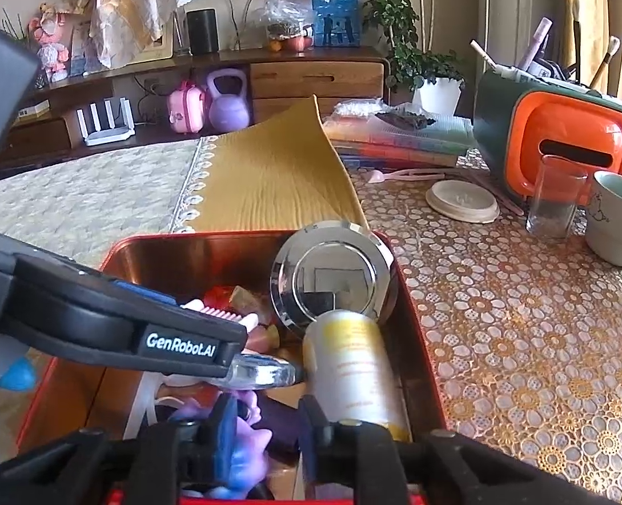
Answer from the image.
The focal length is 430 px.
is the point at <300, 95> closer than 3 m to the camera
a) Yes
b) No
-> a
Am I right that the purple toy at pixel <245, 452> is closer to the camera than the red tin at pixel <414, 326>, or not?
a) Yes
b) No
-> a
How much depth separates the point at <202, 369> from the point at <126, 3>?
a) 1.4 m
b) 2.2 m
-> a
